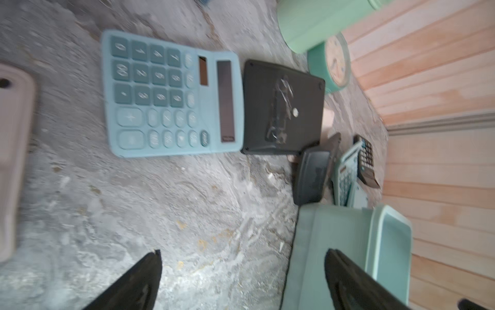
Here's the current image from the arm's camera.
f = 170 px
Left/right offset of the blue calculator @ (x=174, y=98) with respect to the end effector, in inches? left: 3.0 inches
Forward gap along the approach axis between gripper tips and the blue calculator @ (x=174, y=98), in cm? around 13.9 centimetres
